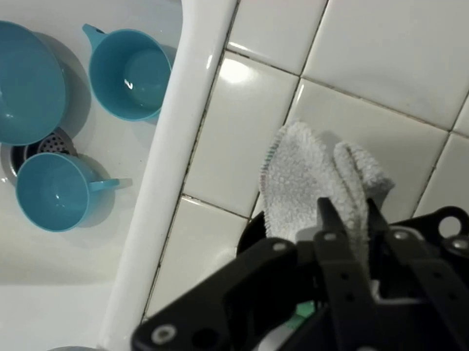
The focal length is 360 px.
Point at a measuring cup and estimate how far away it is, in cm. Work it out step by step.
Pixel: (130, 62)
Edge pixels: (118, 117), (128, 29)
Apparent size = √((128 - 118)² + (117 - 29)²) = 89 px
Actual size ≈ 9.9 cm
Distance = focal length × actual size / apparent size = 360 × 9.9 / 89 = 40.0 cm
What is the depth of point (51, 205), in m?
0.477
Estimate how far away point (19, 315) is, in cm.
48.2
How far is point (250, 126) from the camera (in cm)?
26.3
